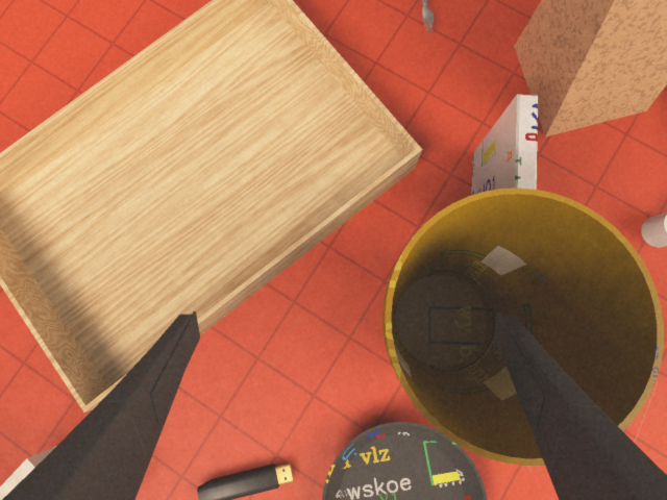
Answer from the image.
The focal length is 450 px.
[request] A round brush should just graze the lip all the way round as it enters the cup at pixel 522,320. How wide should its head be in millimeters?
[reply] 65 mm.
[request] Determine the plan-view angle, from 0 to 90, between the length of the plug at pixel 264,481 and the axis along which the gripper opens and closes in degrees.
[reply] 14 deg.
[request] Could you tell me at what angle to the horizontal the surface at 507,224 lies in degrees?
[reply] 86 deg.
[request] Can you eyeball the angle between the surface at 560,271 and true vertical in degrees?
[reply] 5 deg.
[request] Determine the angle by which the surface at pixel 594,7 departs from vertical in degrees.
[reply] 0 deg.
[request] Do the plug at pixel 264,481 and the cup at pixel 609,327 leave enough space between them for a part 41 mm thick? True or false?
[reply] True.
